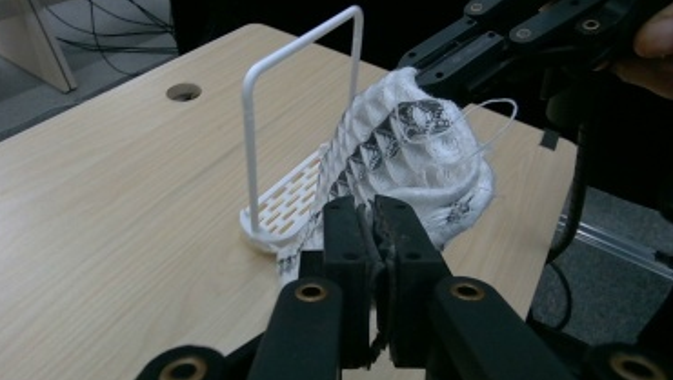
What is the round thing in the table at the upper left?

It is a round hole in the tabletop.

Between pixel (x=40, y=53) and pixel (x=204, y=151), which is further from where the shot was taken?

pixel (x=40, y=53)

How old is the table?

I can't tell the table's age from the photo.

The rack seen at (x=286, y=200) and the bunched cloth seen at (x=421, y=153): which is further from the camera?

the rack

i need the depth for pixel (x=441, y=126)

123 mm

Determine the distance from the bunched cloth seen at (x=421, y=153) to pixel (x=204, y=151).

410 mm

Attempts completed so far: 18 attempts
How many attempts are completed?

18 attempts have been completed.

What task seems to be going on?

Handling a cloth near a rack

